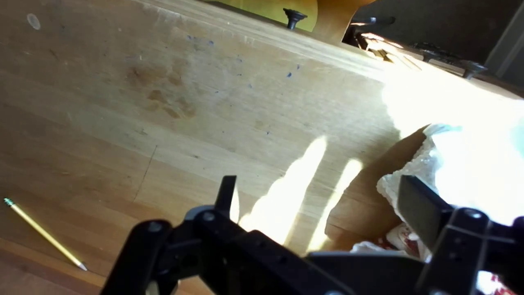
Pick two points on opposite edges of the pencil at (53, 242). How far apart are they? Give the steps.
Actual span: about 17.2 cm
Edges: (4, 198), (85, 270)
Apparent span = sqrt((85 - 4)^2 + (270 - 198)^2) = 108 px
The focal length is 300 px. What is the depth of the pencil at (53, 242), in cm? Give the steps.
Distance = focal length * actual span / apparent span = 300 * 17.2 / 108 = 47.8 cm
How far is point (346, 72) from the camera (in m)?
0.291
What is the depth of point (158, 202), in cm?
41.4
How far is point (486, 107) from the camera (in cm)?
27.8
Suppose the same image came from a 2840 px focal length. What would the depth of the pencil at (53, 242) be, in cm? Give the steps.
Distance = focal length * actual span / apparent span = 2840 * 17.2 / 108 = 452.3 cm
